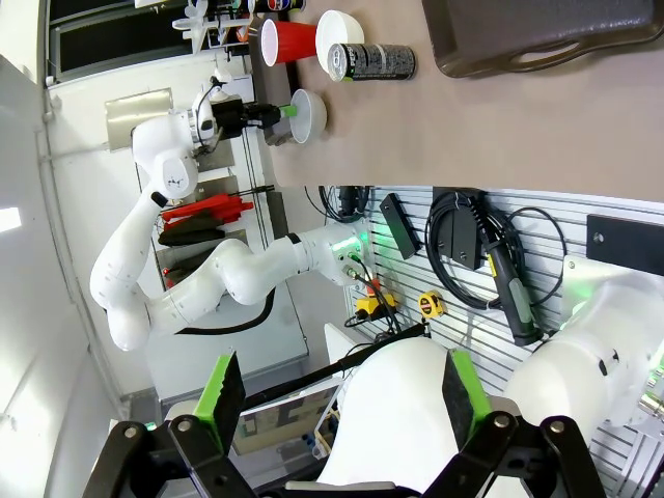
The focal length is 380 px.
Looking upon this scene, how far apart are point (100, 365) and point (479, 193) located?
4507 millimetres

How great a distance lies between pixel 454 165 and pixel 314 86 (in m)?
0.438

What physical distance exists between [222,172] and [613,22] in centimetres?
441.0

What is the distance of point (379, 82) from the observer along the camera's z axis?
551 mm

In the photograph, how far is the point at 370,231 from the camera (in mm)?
1005

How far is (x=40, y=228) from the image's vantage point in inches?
117.55

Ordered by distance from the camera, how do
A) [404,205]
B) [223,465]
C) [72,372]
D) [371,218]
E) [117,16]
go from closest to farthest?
1. [223,465]
2. [404,205]
3. [371,218]
4. [72,372]
5. [117,16]

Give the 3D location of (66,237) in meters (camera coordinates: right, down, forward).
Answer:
(-3.111, -0.233, 3.618)

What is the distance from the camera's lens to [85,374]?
125.64 inches

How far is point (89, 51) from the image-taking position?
3439 mm

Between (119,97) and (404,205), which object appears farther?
(119,97)

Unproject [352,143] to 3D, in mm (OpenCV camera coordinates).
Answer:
(36, -213, 683)

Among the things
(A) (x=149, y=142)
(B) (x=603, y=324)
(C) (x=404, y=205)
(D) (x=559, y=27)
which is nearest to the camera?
(D) (x=559, y=27)

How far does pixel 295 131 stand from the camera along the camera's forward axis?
0.808 m

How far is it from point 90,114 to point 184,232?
189.5 centimetres

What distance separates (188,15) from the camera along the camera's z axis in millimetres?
2643

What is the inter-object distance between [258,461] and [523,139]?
4011 millimetres

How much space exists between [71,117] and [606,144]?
4883 millimetres

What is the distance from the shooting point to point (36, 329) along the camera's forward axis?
2417mm

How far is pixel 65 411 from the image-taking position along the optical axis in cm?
243.6

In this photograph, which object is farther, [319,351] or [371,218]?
[319,351]

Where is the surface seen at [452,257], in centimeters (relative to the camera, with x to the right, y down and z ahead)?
(23.3, 0.2, 70.6)

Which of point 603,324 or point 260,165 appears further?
point 260,165
